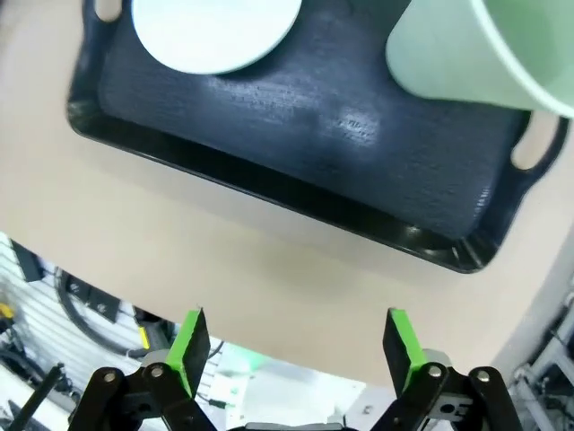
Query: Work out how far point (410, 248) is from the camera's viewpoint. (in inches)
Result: 9.4 inches.
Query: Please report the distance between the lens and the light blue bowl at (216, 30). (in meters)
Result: 0.170 meters.
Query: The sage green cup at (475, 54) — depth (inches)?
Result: 3.4 inches.
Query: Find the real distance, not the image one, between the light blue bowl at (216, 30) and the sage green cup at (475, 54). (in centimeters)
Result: 14.8 centimeters.
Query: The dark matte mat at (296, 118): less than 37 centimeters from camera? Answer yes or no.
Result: Yes.
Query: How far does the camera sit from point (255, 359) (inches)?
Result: 19.2 inches.
